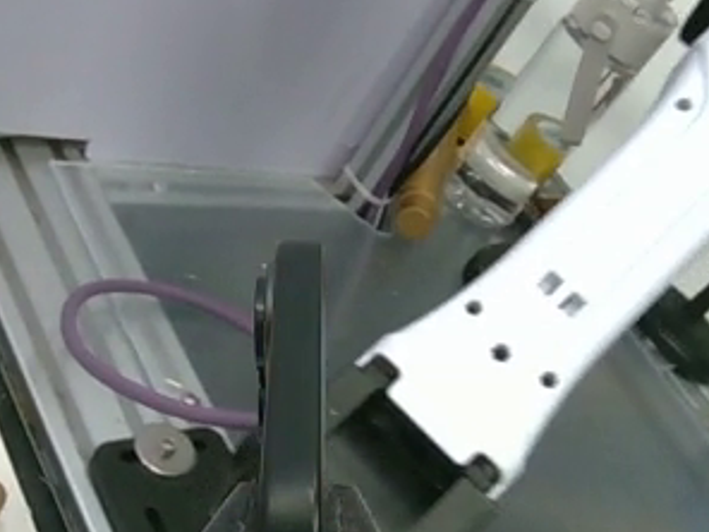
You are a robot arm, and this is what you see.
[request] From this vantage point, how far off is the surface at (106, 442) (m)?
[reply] ~0.416 m
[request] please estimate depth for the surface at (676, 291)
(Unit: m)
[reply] ~0.838 m
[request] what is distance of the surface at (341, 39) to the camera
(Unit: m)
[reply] ~0.602 m
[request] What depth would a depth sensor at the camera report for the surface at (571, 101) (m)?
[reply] ~0.683 m
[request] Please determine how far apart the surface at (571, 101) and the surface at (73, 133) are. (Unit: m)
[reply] ~0.344 m
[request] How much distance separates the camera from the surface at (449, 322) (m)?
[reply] ~0.313 m
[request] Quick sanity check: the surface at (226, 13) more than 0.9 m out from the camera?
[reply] Nope
